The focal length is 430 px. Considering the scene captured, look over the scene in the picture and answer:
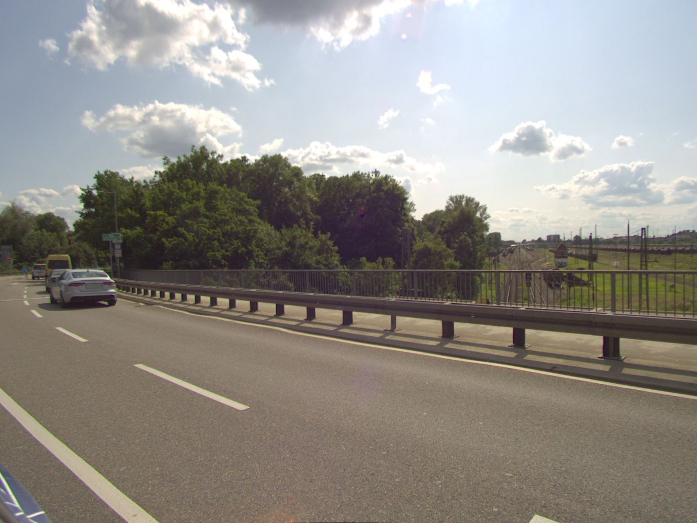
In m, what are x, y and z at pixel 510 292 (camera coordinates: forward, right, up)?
(9.93, 3.69, -0.69)

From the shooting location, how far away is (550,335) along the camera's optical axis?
7684 millimetres

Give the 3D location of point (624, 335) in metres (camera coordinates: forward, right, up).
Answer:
(5.85, 3.69, -0.96)

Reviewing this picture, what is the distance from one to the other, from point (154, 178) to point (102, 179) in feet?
21.4

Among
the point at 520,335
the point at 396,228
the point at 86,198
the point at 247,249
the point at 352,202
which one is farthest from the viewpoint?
the point at 352,202

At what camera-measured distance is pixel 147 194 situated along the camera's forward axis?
47811mm

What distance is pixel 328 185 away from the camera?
71416 mm

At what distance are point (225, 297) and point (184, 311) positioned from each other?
216 centimetres

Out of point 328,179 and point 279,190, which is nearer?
point 279,190

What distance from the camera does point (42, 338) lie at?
30.7ft

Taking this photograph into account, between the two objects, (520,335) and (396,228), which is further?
(396,228)

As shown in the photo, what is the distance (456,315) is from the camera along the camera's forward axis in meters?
7.60

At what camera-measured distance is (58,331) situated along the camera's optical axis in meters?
10.5

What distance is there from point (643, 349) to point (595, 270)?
249 centimetres

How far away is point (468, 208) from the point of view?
3092 inches

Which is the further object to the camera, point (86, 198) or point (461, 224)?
point (461, 224)

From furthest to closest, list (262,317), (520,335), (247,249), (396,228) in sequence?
(396,228), (247,249), (262,317), (520,335)

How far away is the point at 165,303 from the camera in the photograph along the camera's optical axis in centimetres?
1715

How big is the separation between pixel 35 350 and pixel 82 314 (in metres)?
7.60

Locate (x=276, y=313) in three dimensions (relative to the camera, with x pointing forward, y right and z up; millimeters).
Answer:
(11678, -1938, -1359)

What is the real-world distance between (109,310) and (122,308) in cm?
97

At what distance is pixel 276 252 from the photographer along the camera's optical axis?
44.8 m

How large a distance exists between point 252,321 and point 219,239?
86.1 feet
